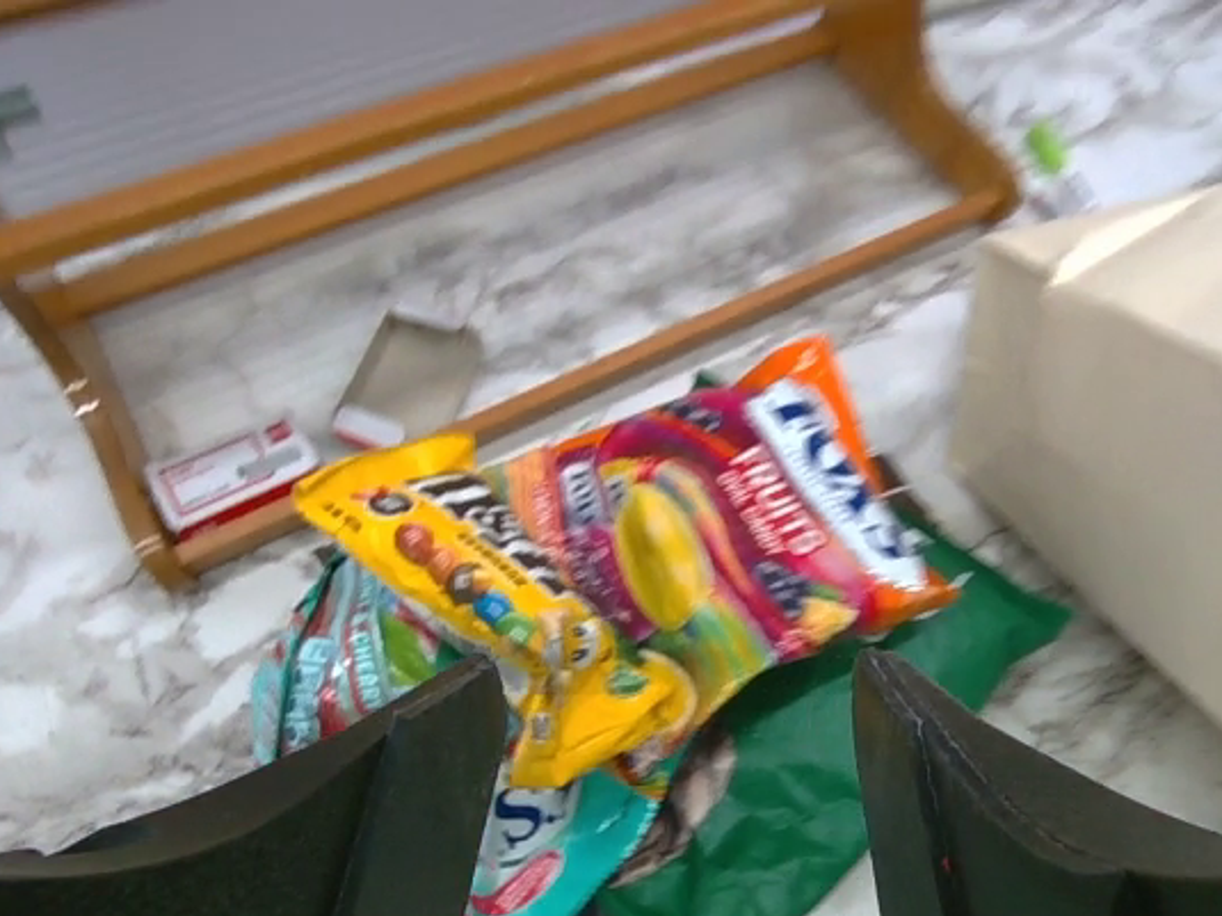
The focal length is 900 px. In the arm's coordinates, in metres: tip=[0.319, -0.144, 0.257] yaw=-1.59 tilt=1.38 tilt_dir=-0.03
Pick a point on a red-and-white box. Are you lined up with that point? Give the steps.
Red-and-white box: pixel (227, 473)
Spot straight below the gripper: (654, 856)
Error right in the image ≈ -0.195 m
Error up in the image ≈ 0.172 m
Image right, in the arm's axes = (cos(yaw), sin(yaw)) = (cos(-1.59), sin(-1.59)) = (-0.019, -1.000)
Image up, in the arm's axes = (-sin(yaw), cos(yaw)) = (1.000, -0.019)
Move = error right × image right + error up × image up = -0.195 × (-0.019, -1.000) + 0.172 × (1.000, -0.019) = (0.176, 0.192) m
Goal = tip + move = (0.319, -0.144) + (0.176, 0.192) = (0.495, 0.048) m
Length of the move = √(0.176² + 0.192²) = 0.260 m
Lined up (within 0.02 m)? 0.260 ≥ 0.02, so no
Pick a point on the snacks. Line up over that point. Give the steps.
Snacks: pixel (645, 551)
Spot straight below the gripper: (654, 856)
Error right in the image ≈ -0.006 m
Error up in the image ≈ 0.086 m
Image right, in the arm's axes = (cos(yaw), sin(yaw)) = (cos(-1.59), sin(-1.59)) = (-0.019, -1.000)
Image up, in the arm's axes = (-sin(yaw), cos(yaw)) = (1.000, -0.019)
Move = error right × image right + error up × image up = -0.006 × (-0.019, -1.000) + 0.086 × (1.000, -0.019) = (0.086, 0.004) m
Goal = tip + move = (0.319, -0.144) + (0.086, 0.004) = (0.405, -0.140) m
Length of the move = √(0.086² + 0.004²) = 0.086 m
Lined up already (within 0.02 m)? 0.086 ≥ 0.02, so no
